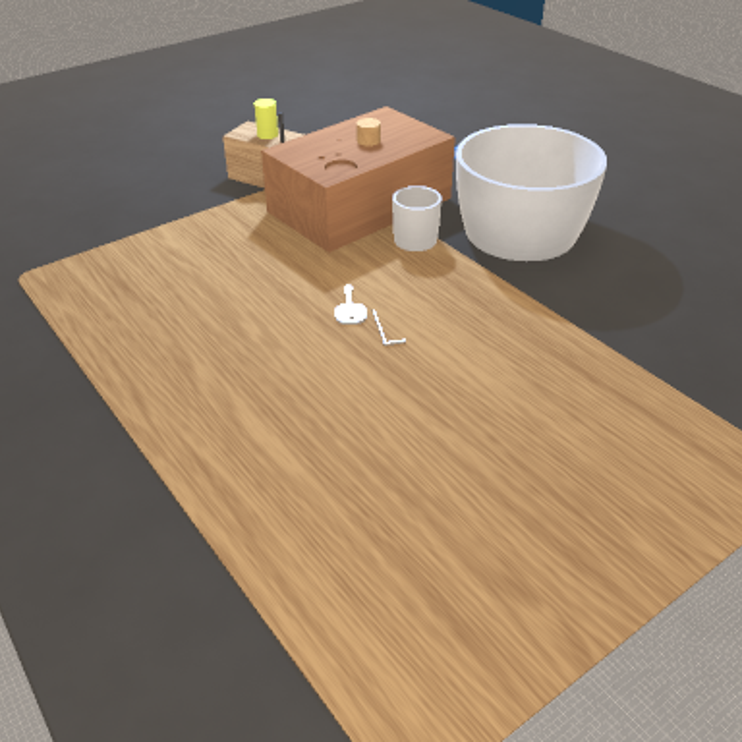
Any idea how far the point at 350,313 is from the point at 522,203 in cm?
18
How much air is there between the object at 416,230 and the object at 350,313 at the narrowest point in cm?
8
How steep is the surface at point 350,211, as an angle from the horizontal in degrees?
90
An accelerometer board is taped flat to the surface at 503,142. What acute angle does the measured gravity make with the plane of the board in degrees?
4
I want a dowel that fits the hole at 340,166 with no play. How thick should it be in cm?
3
